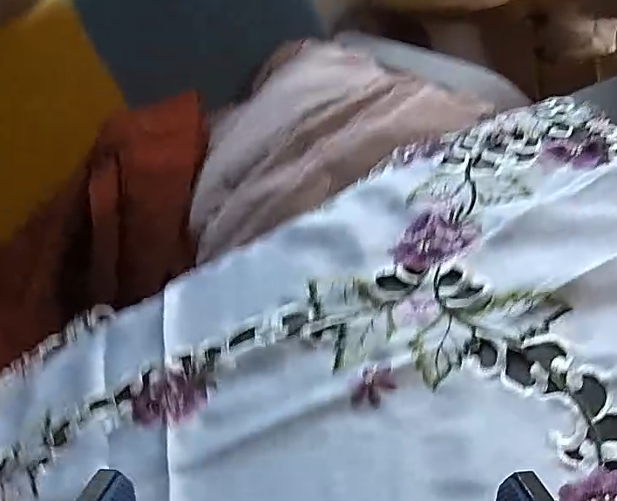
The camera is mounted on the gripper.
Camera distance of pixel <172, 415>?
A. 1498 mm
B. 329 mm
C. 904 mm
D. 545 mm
B
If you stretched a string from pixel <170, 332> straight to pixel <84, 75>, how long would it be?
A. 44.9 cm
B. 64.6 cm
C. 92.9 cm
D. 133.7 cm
B
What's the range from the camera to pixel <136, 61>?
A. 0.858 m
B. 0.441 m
A
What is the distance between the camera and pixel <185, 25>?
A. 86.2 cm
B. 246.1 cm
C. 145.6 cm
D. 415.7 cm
A
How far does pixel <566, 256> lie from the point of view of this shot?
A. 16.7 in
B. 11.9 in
B
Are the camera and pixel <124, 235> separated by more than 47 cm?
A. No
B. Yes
B
